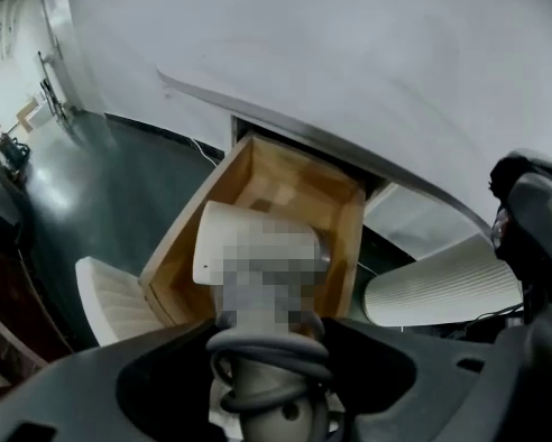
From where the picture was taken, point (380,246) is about 103.2 centimetres away.
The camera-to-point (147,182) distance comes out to 94.4 centimetres.
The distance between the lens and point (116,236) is 74.4 centimetres.
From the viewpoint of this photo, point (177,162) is 104.8 centimetres away.
